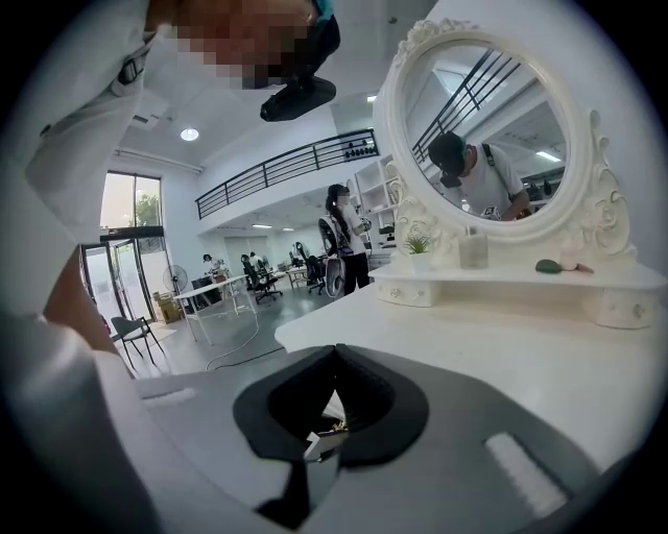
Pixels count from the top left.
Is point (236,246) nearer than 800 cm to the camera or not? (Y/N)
Y
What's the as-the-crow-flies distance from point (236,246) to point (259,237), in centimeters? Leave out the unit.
92
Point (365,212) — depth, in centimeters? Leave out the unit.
212
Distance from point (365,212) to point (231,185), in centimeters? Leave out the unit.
428
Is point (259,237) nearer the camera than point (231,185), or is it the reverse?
point (231,185)
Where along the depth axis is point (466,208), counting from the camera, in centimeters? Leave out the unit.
32
